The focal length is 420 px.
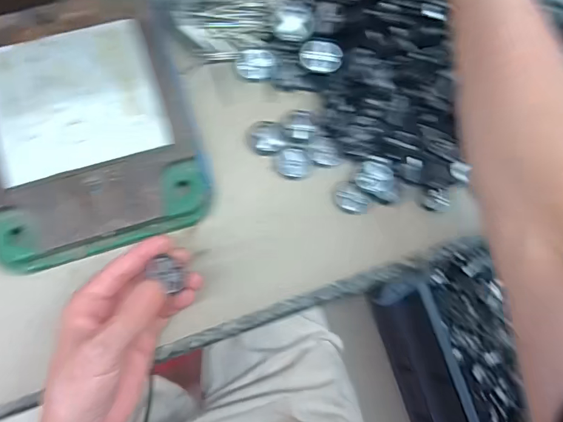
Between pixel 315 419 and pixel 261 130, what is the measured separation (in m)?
0.312

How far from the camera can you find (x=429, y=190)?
1.265 feet

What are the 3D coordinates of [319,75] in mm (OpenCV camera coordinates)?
(28, -110, 357)

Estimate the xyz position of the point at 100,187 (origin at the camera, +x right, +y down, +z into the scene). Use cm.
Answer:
(-12.1, -1.6, 26.5)

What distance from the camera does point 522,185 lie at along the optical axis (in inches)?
11.61

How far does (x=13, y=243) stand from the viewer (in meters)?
0.260

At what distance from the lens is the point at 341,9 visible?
355 mm

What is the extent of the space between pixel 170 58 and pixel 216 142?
0.246 feet

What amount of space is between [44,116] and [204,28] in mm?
151

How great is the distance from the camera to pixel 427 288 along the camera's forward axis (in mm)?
926

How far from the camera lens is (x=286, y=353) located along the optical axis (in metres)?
0.500

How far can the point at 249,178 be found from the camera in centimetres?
34.4

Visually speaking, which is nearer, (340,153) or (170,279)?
(170,279)

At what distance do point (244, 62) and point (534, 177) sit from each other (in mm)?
217

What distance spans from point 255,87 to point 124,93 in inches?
4.76

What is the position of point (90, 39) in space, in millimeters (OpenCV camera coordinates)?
(-128, -116, 267)

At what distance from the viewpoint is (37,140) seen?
0.248 metres

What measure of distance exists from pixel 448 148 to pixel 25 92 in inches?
12.71

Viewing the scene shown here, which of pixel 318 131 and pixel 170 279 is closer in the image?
pixel 170 279

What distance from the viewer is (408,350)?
101.6 centimetres

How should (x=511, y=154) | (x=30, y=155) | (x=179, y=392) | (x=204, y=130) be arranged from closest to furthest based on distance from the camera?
(x=30, y=155) → (x=511, y=154) → (x=204, y=130) → (x=179, y=392)

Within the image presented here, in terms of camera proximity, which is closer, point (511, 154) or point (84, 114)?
point (84, 114)

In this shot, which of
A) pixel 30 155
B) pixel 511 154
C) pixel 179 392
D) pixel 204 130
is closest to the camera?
pixel 30 155
